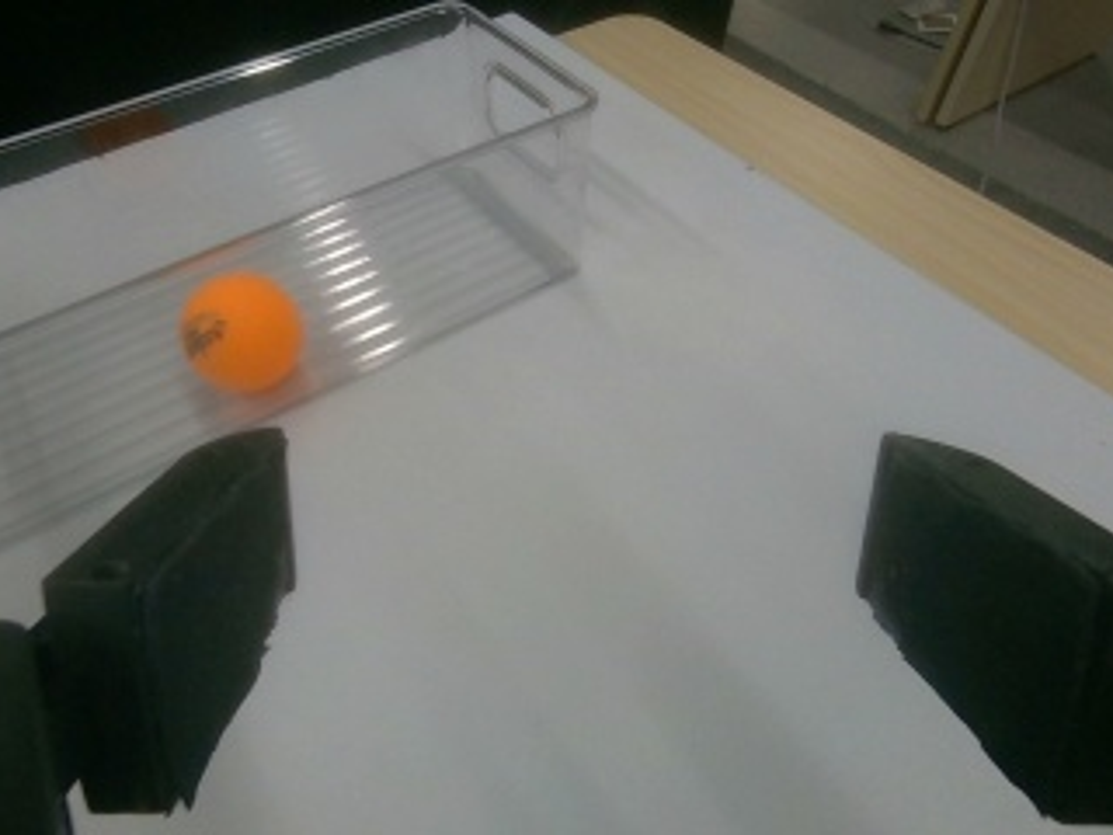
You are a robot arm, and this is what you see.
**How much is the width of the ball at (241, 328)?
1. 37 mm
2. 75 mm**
1. 37 mm

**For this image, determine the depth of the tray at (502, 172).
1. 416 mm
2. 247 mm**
2. 247 mm

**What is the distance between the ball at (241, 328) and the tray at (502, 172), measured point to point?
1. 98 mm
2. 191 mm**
1. 98 mm

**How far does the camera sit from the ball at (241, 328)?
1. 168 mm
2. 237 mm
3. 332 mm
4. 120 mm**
2. 237 mm

